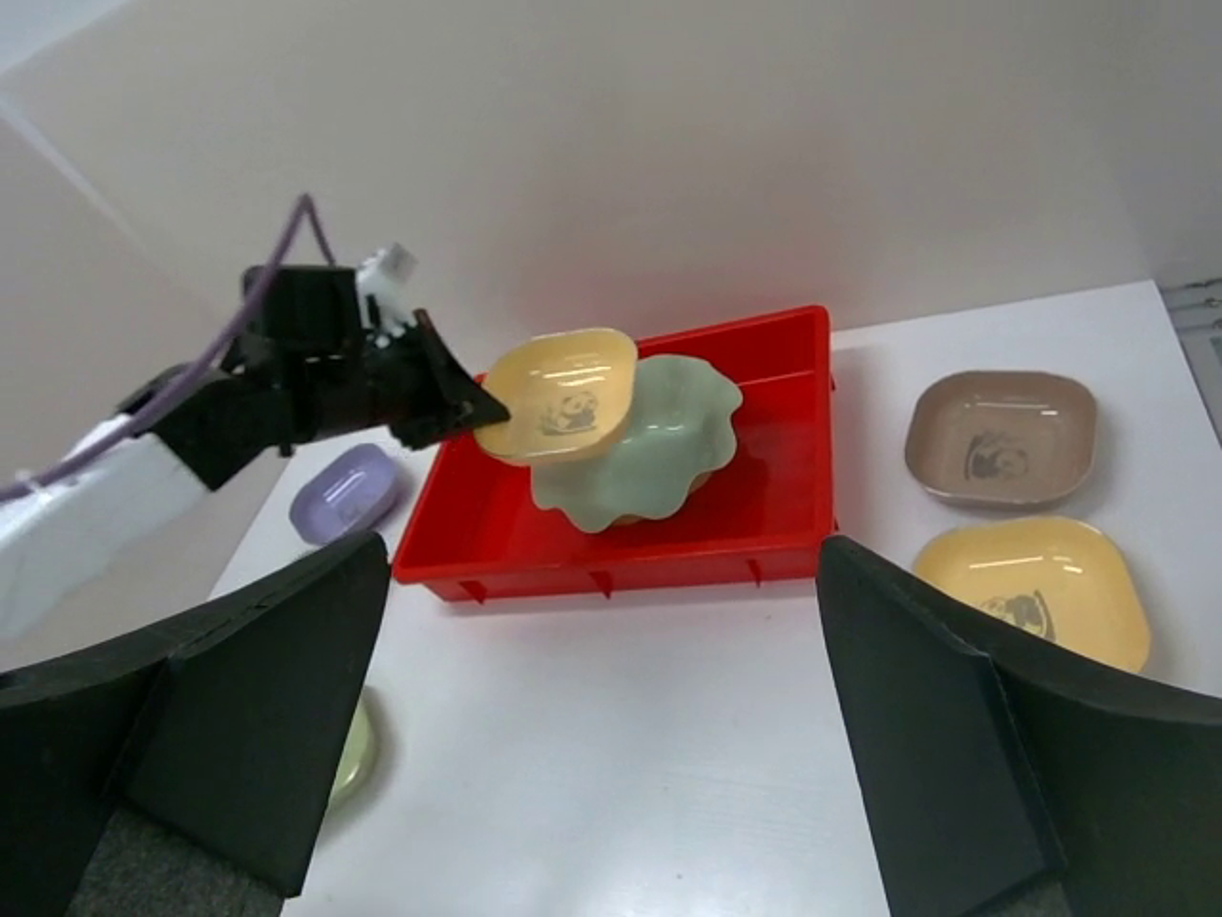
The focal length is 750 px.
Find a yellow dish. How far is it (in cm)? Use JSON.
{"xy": [1045, 574], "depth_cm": 56.7}
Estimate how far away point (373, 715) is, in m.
0.73
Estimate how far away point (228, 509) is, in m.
1.01
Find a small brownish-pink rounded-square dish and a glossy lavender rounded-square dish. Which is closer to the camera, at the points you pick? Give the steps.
Small brownish-pink rounded-square dish: at (1003, 440), depth ≈ 65.8 cm
Glossy lavender rounded-square dish: at (350, 495), depth ≈ 98.1 cm
Comparison: 65.8 < 98.1
Closer to the camera: small brownish-pink rounded-square dish
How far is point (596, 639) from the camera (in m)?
0.69
